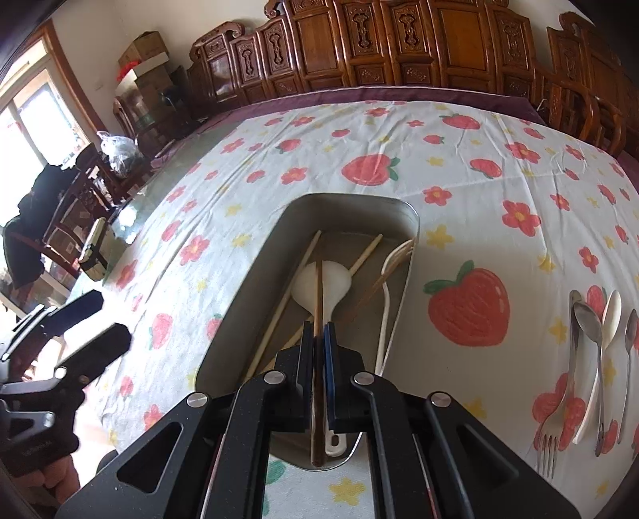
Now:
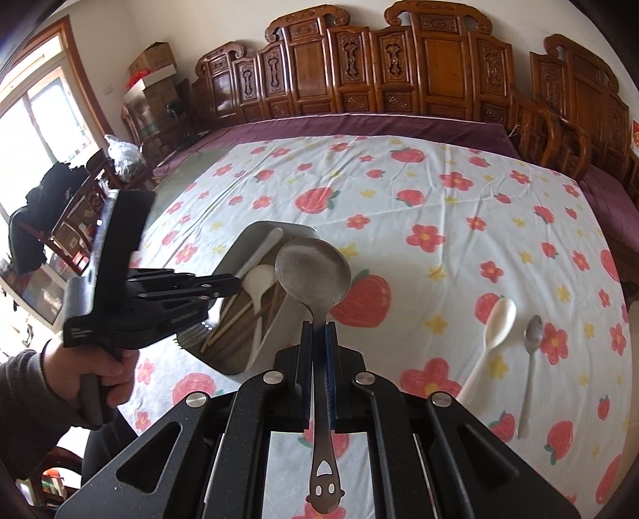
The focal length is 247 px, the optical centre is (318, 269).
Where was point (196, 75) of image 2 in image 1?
[191, 60]
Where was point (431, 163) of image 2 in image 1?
[489, 131]
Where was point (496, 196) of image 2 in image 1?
[565, 171]
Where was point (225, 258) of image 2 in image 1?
[262, 253]
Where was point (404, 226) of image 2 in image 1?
[494, 202]
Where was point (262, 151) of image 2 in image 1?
[279, 122]
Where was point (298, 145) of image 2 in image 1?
[324, 112]
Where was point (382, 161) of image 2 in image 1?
[436, 127]
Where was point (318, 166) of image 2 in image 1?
[359, 132]
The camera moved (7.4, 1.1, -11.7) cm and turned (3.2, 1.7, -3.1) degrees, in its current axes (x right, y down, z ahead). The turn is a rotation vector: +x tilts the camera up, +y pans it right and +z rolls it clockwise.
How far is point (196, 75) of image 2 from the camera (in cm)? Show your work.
Match in image 1: (191, 60)
Lens distortion: too large to triangulate
Estimated depth ~ 127.8 cm
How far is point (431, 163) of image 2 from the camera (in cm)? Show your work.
Match in image 1: (489, 131)
Lens distortion: too large to triangulate
Estimated depth ~ 45.2 cm
